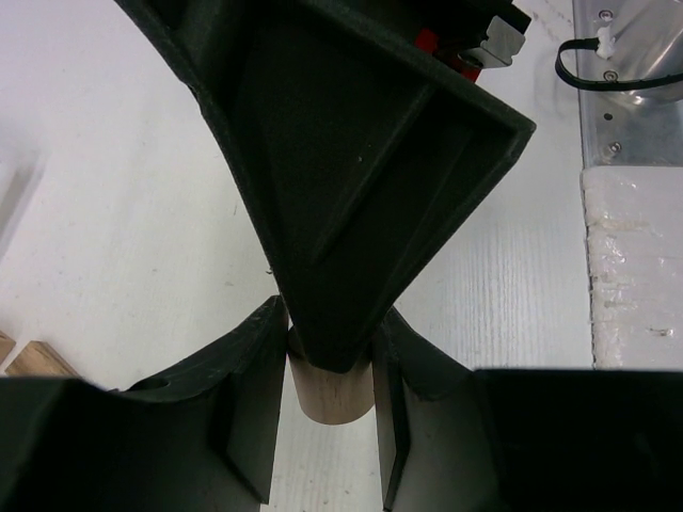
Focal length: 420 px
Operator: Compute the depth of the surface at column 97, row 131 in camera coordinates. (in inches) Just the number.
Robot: 15.3
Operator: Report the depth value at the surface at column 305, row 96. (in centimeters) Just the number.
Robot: 8.8
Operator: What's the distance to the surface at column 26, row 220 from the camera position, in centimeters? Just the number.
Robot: 36.9
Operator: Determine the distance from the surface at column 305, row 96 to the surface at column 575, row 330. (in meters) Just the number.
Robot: 0.278
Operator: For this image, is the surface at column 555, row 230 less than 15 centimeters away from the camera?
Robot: no
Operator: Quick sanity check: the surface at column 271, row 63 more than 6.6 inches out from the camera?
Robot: no
